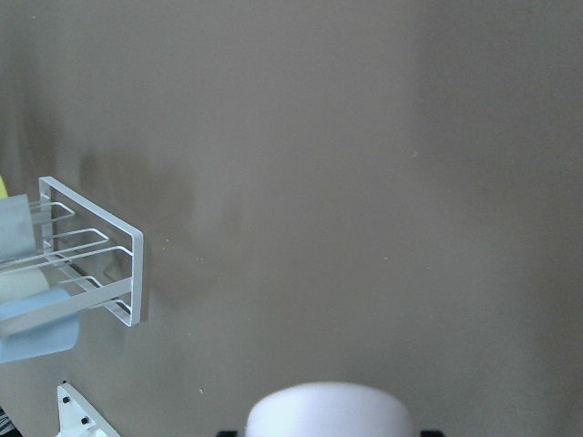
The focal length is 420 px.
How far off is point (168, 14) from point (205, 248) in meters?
0.228

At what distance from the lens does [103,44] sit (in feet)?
1.528

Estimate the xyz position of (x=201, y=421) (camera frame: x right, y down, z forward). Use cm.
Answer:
(-10.9, 24.6, 50.5)

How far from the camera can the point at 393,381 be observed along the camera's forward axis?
1.088 feet

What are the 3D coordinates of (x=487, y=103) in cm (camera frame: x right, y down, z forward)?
(11.6, -6.8, 25.0)

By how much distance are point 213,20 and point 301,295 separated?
0.251 metres

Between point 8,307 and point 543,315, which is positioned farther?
point 8,307

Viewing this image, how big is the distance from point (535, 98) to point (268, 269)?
0.811 ft

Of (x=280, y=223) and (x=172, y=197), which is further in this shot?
(x=172, y=197)

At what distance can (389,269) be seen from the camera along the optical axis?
1.026ft

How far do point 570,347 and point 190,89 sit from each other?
0.361 meters

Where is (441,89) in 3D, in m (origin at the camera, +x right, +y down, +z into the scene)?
(0.093, -0.080, 0.264)

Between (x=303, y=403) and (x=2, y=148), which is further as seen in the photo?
(x=2, y=148)

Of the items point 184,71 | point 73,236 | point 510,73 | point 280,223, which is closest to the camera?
point 510,73

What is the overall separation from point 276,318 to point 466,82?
0.836 ft

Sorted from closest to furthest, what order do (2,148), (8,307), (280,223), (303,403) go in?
(303,403)
(280,223)
(8,307)
(2,148)

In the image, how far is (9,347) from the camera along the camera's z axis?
43.2 centimetres

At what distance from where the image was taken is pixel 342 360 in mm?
357

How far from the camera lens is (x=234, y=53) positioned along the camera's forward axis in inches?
14.08

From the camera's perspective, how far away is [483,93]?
9.85 inches

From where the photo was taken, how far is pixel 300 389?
0.517ft

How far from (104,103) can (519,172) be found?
17.32 inches

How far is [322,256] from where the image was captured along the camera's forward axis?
34.7 cm
